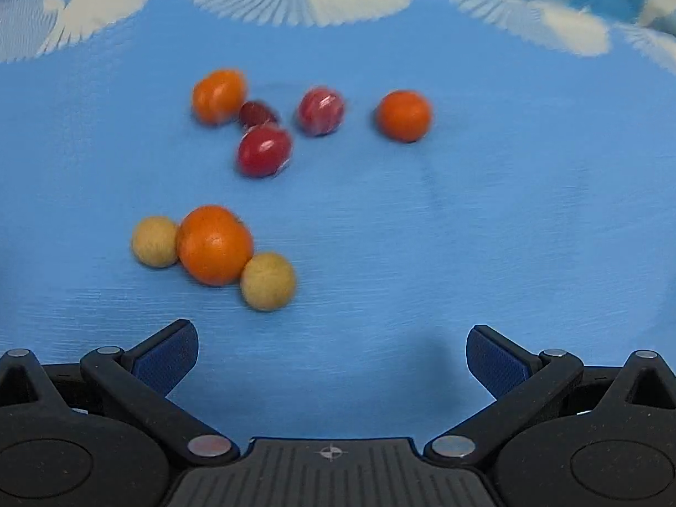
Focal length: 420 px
For the smaller yellow-tan fruit near column 267, row 278, is its width over 4cm? (Y/N)
Answer: N
between the orange fruit near column 217, row 98 and the smaller yellow-tan fruit near column 267, row 278 which is further from camera
Answer: orange fruit
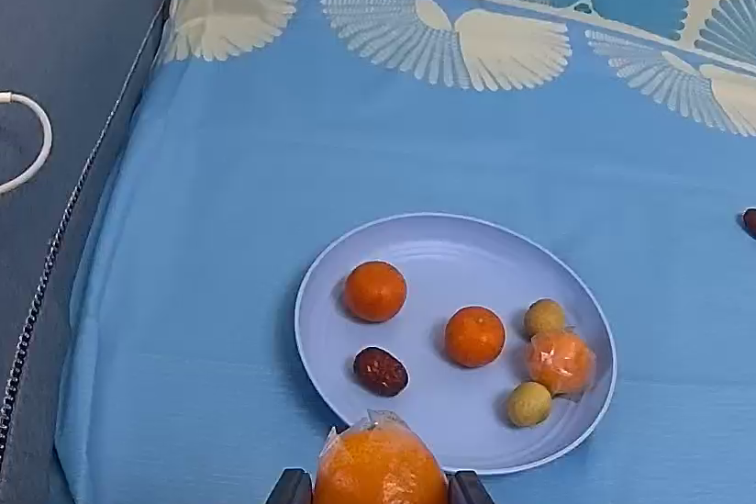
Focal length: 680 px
For the small orange fruit near column 472, row 334, is its width over 8cm? (Y/N)
Answer: N
between the pale blue plate and the small orange fruit near column 472, row 334 which is further from camera
Answer: pale blue plate
